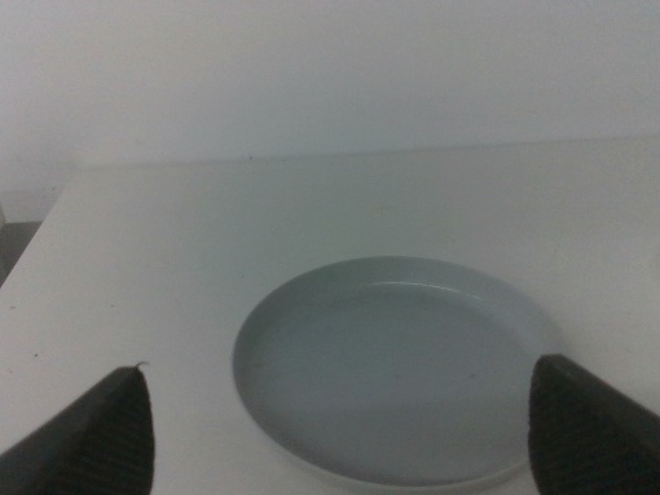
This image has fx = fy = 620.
sensor-to-point [208, 36] distance	56 cm
more remote of point [435, 446] and the grey-blue bowl at [396, 365]	The grey-blue bowl at [396, 365]
point [310, 334]-to-point [582, 224] depth gap	11 cm
depth reading for point [248, 226]	51 cm
point [142, 256] depth estimate	48 cm
point [646, 348] range from camera	37 cm
